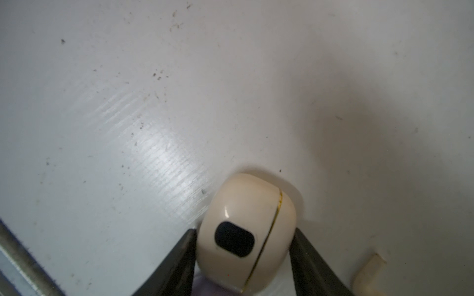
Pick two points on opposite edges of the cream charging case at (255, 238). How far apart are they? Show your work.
True size ≈ 4.4 cm
Edges: (205, 215), (286, 253)
Size in pixels = √((286 − 205)² + (253 − 215)²) = 89 px
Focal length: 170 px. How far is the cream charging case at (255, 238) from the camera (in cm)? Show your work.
Depth = focal length × true size / size in pixels = 170 × 4.4 / 89 = 8.4 cm
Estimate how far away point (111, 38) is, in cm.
9.5
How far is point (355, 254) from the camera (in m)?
0.104
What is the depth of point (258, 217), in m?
0.079
